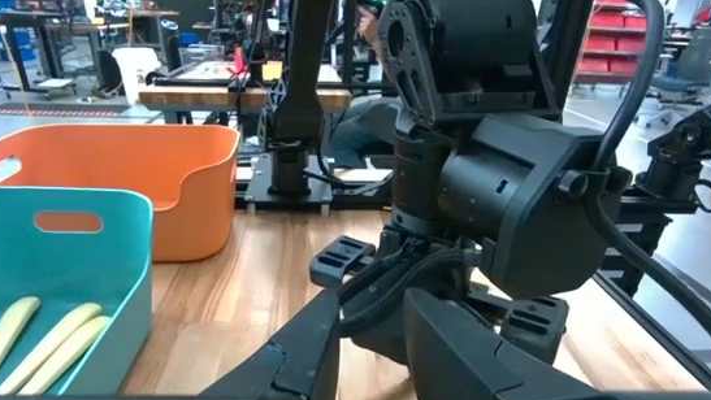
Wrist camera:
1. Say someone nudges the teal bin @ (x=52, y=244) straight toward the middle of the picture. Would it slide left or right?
right
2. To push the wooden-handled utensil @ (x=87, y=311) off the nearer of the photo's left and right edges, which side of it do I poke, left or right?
right
